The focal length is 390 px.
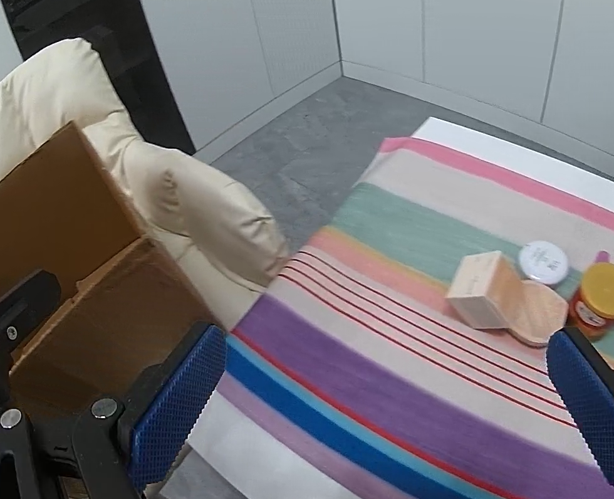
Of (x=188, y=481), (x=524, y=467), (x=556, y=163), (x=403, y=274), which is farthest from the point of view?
(x=188, y=481)

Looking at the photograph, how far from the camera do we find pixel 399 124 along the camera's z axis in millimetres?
1301

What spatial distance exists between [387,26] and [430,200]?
1106mm

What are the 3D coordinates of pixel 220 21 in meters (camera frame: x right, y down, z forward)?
(-0.317, -0.726, 1.083)

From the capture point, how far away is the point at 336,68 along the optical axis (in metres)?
1.562

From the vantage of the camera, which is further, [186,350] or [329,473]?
[329,473]

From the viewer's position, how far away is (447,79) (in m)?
1.211

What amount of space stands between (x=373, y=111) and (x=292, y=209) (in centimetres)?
54.3

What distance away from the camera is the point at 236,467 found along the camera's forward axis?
0.308m

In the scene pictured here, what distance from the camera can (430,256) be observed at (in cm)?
40.0

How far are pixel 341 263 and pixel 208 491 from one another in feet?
2.123

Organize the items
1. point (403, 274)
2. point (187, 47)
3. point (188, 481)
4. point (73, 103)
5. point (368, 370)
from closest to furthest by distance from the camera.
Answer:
point (368, 370) → point (403, 274) → point (73, 103) → point (188, 481) → point (187, 47)

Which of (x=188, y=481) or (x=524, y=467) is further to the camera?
(x=188, y=481)

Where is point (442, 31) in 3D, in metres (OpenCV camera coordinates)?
(0.430, -0.731, 1.085)

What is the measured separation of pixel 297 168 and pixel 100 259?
83.1cm

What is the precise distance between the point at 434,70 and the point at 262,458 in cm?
133.0

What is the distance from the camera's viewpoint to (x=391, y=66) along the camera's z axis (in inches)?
53.75

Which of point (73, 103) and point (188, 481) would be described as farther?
point (188, 481)

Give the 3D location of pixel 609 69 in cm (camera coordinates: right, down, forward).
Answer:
(81.6, -49.3, 72.9)

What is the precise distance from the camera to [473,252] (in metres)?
0.390

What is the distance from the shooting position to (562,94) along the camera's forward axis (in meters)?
0.908

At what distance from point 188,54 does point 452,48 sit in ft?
2.877

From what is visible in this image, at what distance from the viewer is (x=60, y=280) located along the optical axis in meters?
0.490
